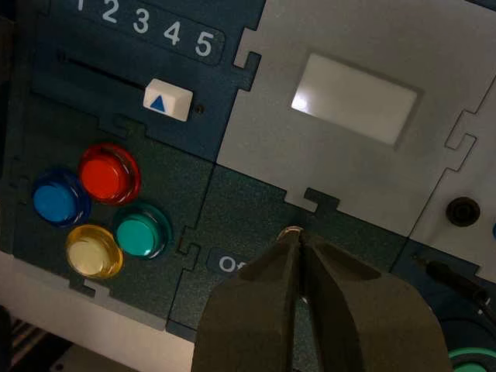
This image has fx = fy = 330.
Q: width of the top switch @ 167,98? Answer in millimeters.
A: 20
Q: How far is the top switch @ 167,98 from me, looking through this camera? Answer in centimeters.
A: 14.2
